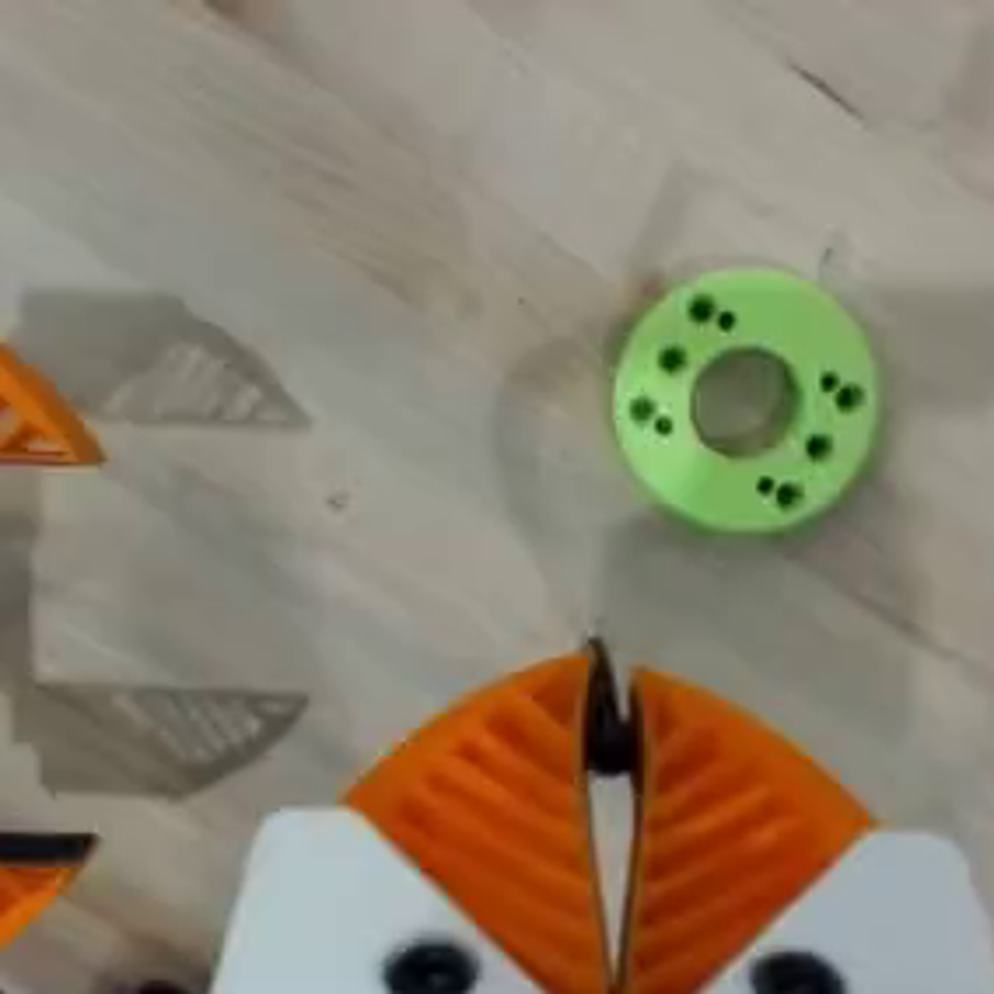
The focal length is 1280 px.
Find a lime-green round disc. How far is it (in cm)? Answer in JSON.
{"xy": [750, 309], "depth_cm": 42.6}
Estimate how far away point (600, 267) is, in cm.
44.4
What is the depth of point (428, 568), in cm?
46.7
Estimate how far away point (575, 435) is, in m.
0.46
